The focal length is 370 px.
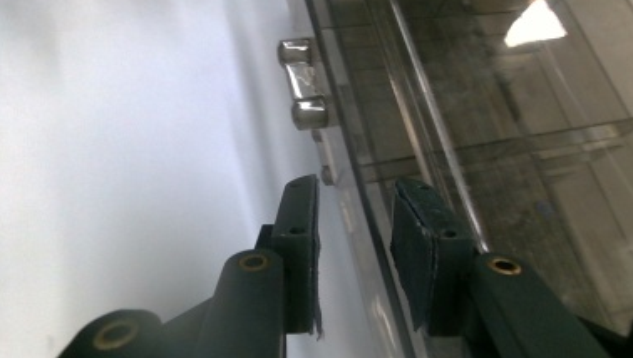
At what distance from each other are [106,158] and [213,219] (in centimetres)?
7.0

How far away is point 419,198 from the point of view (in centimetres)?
9.1

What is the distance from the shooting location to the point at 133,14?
0.785ft

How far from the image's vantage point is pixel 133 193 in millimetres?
198

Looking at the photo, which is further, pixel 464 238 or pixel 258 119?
pixel 258 119

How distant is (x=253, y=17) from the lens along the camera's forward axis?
0.247 metres

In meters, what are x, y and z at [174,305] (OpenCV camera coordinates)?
(-0.070, 0.062, 0.179)

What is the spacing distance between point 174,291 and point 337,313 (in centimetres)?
8.2

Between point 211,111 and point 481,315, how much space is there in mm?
190

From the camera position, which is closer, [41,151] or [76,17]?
[41,151]

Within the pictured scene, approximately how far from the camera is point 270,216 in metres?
0.200

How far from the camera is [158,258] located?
0.613 feet

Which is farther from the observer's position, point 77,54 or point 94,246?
point 77,54

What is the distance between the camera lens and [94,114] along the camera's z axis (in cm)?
21.2

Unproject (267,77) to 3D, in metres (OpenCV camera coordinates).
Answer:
(-0.031, -0.064, 0.231)

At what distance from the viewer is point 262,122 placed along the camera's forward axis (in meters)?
0.219

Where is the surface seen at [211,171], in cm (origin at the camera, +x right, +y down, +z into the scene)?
(-5.9, -0.4, 20.6)

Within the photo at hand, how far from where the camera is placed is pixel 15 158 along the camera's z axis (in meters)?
0.199

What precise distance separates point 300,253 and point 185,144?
0.157m

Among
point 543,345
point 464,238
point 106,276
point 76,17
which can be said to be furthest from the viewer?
point 76,17

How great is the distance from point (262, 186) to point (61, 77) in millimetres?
138

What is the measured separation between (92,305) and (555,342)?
0.193 m

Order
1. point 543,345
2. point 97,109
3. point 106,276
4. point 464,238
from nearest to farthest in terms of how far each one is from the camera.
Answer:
point 543,345 → point 464,238 → point 106,276 → point 97,109
